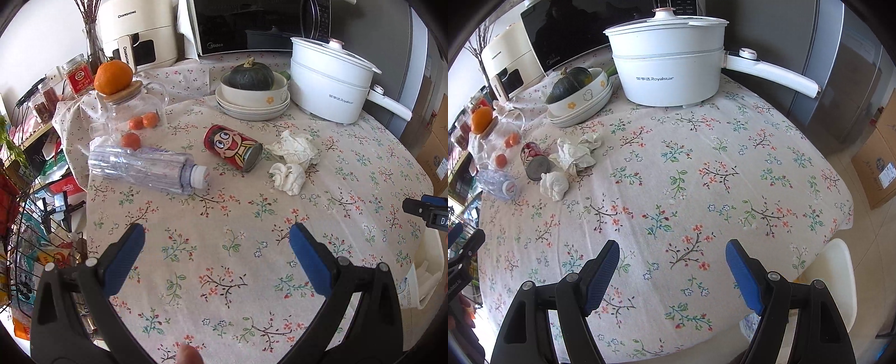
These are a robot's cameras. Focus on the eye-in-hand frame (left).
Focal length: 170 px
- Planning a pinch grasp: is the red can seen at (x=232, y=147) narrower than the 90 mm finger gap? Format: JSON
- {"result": true}
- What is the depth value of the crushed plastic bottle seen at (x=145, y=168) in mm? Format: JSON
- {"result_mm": 246}
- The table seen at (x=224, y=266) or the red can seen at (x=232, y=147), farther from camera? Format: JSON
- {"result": "red can"}
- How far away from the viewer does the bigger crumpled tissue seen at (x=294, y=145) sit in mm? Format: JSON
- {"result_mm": 246}
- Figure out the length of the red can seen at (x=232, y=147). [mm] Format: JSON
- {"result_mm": 94}
